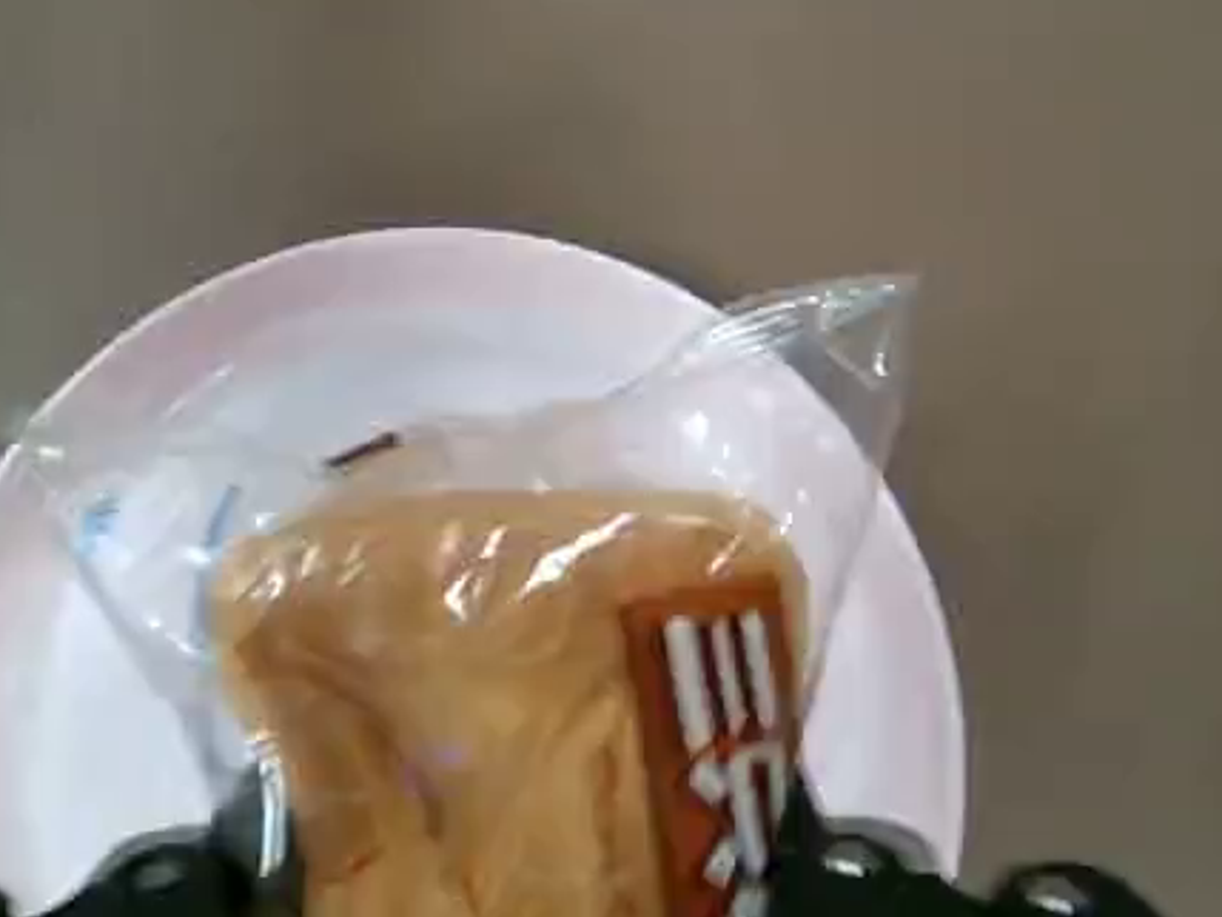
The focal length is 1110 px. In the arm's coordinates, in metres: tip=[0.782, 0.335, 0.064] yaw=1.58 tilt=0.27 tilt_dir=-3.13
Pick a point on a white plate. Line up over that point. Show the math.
White plate: pixel (27, 667)
Going straight down, the gripper lands at: (541, 744)
Error right in the picture ≈ -0.099 m
Error up in the picture ≈ 0.006 m
Picture right, in the arm's axes = (cos(yaw), sin(yaw)) = (cos(1.58), sin(1.58)) = (-0.009, 1.000)
Picture up, in the arm's axes = (-sin(yaw), cos(yaw)) = (-1.000, -0.009)
Move = error right · picture right + error up · picture up = -0.099 · (-0.009, 1.000) + 0.006 · (-1.000, -0.009) = (-0.005, -0.099) m
New position = tip + move = (0.782, 0.335) + (-0.005, -0.099) = (0.777, 0.236) m
Distance to move = √((-0.005)² + (-0.099)²) = 0.099 m
Lined up before the move (within 0.02 m)? 0.099 ≥ 0.02, so no
